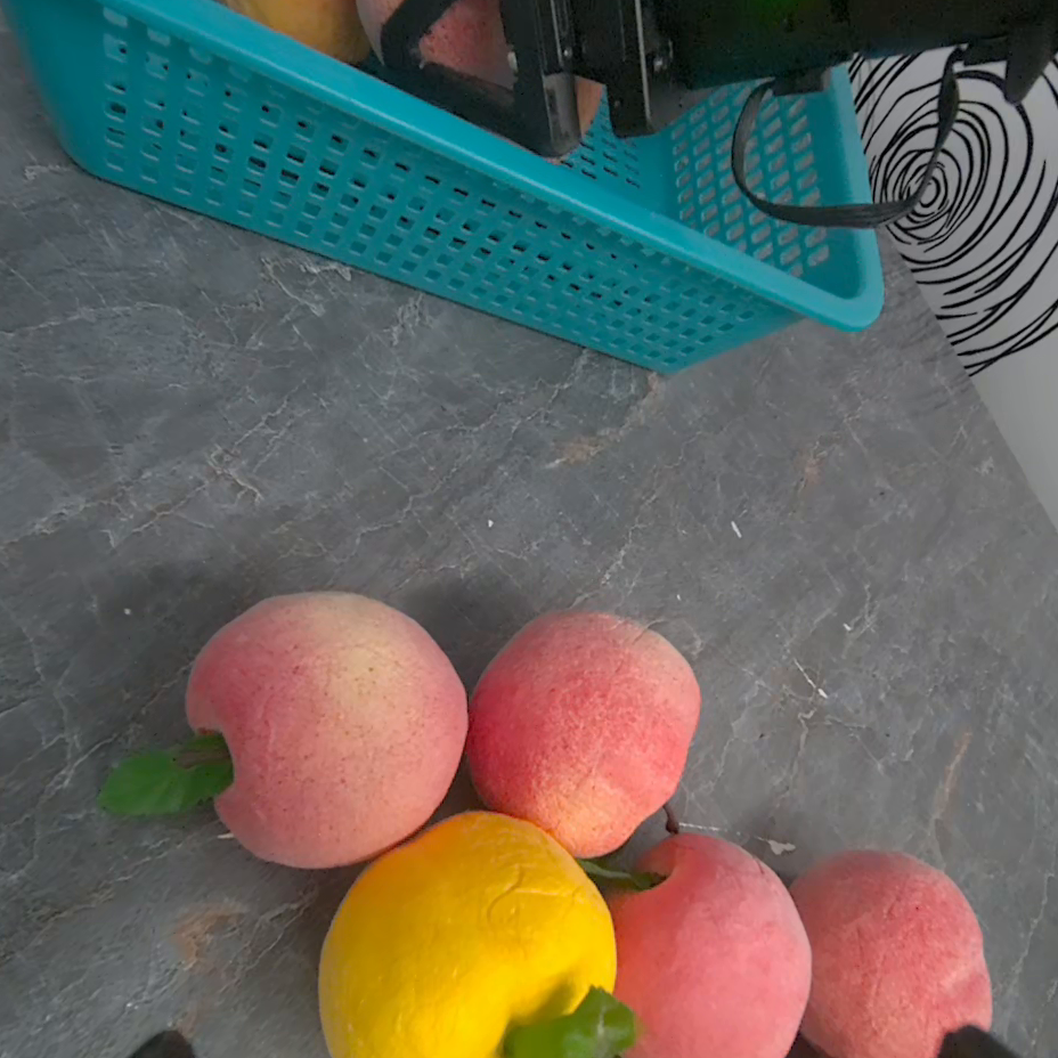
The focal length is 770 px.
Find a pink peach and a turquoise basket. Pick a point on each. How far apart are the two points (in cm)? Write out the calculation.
Pink peach: pixel (710, 937), depth ≈ 22.7 cm
Turquoise basket: pixel (611, 247), depth ≈ 28.7 cm
Gap across the image ≈ 22.1 cm
Depth gap = 28.7 - 22.7 = 6.0 cm
Distance = √(gap across the image² + depth gap²) = √(22.1² + 6.0²) = 22.9 cm
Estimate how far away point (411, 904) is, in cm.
19.3
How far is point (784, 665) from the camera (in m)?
0.383
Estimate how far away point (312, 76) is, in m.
0.209
